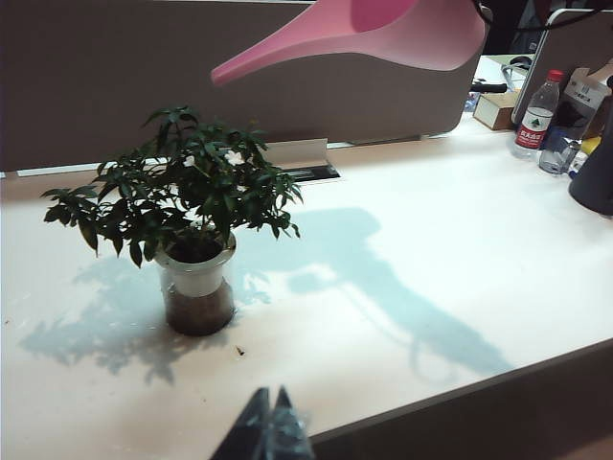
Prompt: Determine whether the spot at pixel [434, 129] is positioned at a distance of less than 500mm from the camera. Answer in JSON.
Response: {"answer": false}

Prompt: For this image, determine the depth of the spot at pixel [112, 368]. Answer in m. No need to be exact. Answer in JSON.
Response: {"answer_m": 0.59}

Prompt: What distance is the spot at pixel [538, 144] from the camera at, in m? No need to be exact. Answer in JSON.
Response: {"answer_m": 1.20}

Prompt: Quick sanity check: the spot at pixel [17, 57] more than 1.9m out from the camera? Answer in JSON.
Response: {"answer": false}

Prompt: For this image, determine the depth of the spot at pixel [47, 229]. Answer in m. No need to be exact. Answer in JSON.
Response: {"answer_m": 0.80}

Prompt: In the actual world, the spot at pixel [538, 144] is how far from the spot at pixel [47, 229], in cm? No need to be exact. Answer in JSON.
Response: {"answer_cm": 119}

